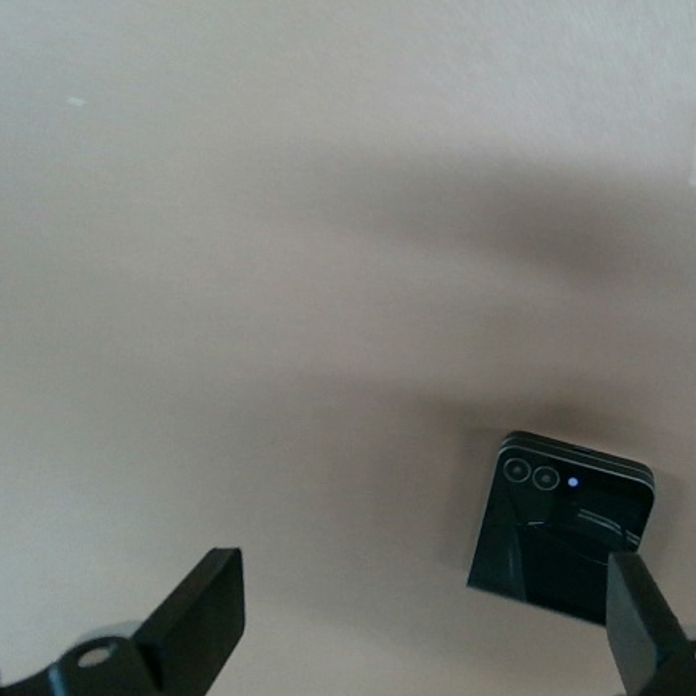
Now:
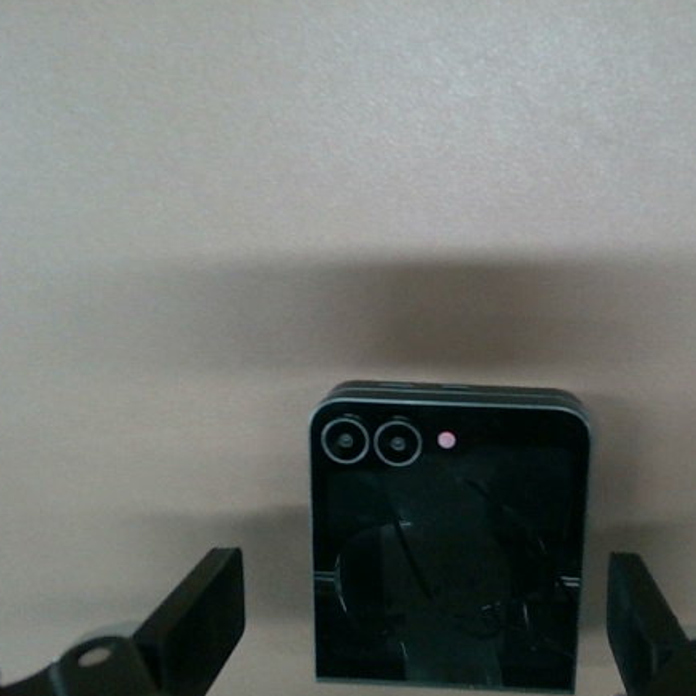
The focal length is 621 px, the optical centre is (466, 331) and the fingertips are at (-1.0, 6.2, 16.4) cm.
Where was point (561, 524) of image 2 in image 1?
[627, 539]
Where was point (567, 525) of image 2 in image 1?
[630, 541]
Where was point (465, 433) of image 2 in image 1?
[584, 480]
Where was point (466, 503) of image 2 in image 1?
[576, 517]
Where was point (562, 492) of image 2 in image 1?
[631, 524]
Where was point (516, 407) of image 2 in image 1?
[615, 474]
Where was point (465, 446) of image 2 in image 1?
[582, 487]
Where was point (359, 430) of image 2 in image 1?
[526, 466]
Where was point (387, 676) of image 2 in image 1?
[510, 594]
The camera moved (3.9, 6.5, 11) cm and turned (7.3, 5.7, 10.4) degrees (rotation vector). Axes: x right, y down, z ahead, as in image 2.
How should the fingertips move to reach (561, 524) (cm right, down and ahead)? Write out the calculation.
In image 1: (627, 539)
Lens distortion: small
With the camera's turn undone = (627, 539) rotated by (-7.3, -5.7, -10.4) degrees = (612, 596)
Parallax in y = 596 − 524 = 72 px
Pixels from centre = 596 − 331 = 265 px
Depth = (focal length × move down − pixels from centre × move ahead) ÷ parallax = (621 × 6.5 − 265 × 11) ÷ 72 = (4036.5 − 2915) ÷ 72 = 1121.5 ÷ 72 = 15.6 cm
Right of the camera = (x − centre x) × depth ÷ focal length = (561 − 466) × 15.6 ÷ 621 = 2.4 cm
Down from the camera = (y − centre y) × depth ÷ focal length = (524 − 331) × 15.6 ÷ 621 = 4.8 cm
Offset = (right, down, depth) − fingertips = (2.4, 4.8, 15.6) − (-1.0, 6.2, 16.4) = (3.4, -1.4, -0.8) cm
Between the fingers? maybe
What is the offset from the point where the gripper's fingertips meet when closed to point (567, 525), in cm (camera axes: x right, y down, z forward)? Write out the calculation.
In image 1: (630, 541)
Lens distortion: small
With the camera's turn undone = (630, 541) rotated by (-7.3, -5.7, -10.4) degrees = (615, 598)
Parallax in y = 598 − 525 = 73 px
Pixels from centre = 598 − 331 = 267 px
Depth = (focal length × move down − pixels from centre × move ahead) ÷ parallax = (621 × 6.5 − 267 × 11) ÷ 73 = (4036.5 − 2937) ÷ 73 = 1099.5 ÷ 73 = 15.1 cm
Right of the camera = (x − centre x) × depth ÷ focal length = (567 − 466) × 15.1 ÷ 621 = 2.5 cm
Down from the camera = (y − centre y) × depth ÷ focal length = (525 − 331) × 15.1 ÷ 621 = 4.7 cm
Offset = (right, down, depth) − fingertips = (2.5, 4.7, 15.1) − (-1.0, 6.2, 16.4) = (3.5, -1.5, -1.3) cm
Between the fingers? maybe
